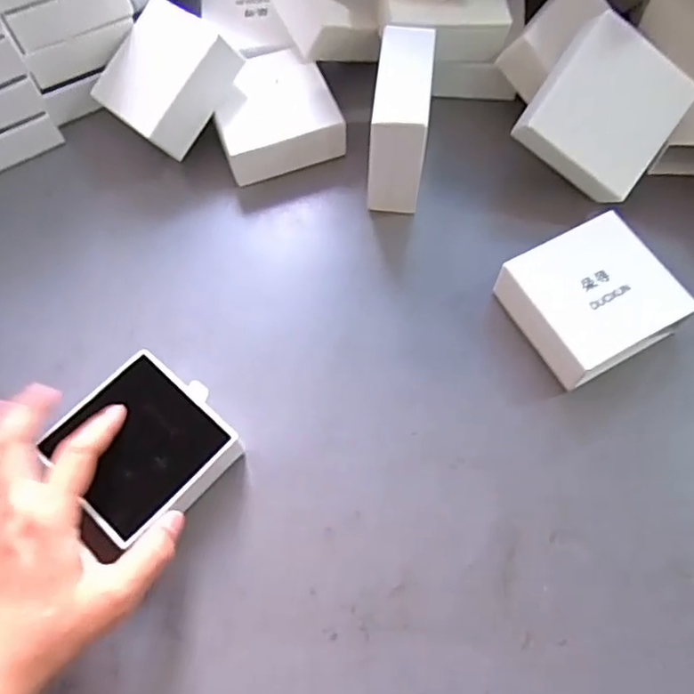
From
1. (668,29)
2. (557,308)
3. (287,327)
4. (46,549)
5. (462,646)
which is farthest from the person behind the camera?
(668,29)

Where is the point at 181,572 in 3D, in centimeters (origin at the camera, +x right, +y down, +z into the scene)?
(-9.9, 13.4, 36.0)

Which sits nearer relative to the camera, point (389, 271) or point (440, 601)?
point (440, 601)

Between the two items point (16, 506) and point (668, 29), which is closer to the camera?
point (16, 506)

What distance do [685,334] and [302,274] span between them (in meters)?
0.28

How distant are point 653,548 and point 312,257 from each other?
0.974 feet

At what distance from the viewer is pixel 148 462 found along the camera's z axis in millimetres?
358

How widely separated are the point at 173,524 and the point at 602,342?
281 millimetres

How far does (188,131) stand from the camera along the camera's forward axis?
1.500 ft

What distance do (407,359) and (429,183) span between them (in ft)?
0.49

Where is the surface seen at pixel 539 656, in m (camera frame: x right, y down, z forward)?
(0.109, 0.175, 0.341)

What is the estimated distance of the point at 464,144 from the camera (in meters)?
0.48

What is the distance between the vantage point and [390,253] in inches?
17.95

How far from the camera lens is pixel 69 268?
0.46 metres

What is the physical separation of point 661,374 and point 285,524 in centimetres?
27.1

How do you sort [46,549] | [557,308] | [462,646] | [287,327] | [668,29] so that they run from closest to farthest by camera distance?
1. [46,549]
2. [462,646]
3. [557,308]
4. [287,327]
5. [668,29]

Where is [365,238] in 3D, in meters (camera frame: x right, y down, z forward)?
(0.014, -0.082, 0.461)

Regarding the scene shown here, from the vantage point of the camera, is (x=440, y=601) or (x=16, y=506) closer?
(x=16, y=506)

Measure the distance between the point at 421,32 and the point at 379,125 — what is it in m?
0.09

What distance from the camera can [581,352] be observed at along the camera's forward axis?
37.8 centimetres

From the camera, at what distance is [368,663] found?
13.37 inches

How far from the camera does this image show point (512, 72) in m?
0.47

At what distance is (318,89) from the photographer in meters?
0.47
